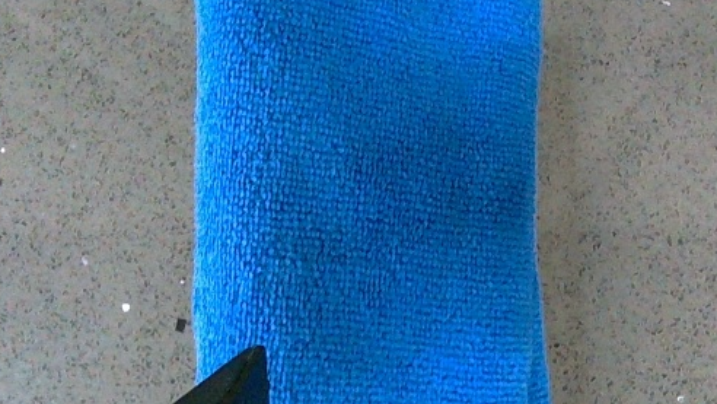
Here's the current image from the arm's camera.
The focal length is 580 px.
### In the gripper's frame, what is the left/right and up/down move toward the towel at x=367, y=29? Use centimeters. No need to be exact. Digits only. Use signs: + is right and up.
-3, 4

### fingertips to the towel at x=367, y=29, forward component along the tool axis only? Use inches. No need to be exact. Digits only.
4

